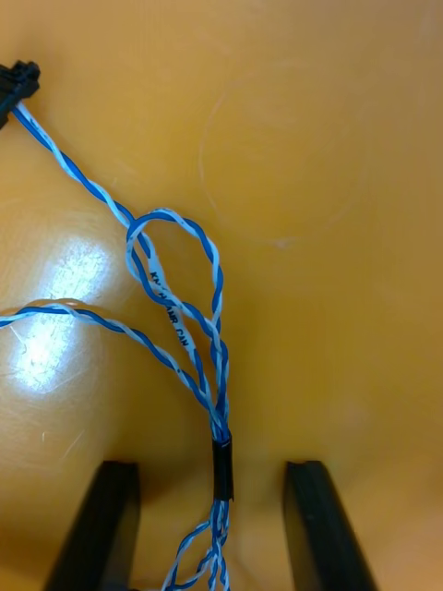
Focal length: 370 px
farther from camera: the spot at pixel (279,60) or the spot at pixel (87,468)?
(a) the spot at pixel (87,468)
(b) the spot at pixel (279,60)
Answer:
a
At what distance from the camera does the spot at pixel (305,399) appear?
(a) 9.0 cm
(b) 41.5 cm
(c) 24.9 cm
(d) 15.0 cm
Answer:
a
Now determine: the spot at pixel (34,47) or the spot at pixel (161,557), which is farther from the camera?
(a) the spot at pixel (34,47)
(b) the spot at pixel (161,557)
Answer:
b
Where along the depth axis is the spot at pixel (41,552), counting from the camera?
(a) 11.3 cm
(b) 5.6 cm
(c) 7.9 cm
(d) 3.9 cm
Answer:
a
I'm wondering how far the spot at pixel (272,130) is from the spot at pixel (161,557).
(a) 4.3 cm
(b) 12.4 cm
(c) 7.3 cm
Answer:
b
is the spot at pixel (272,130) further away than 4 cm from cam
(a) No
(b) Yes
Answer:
b
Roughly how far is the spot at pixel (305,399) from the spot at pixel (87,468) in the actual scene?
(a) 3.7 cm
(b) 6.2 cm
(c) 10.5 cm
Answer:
b
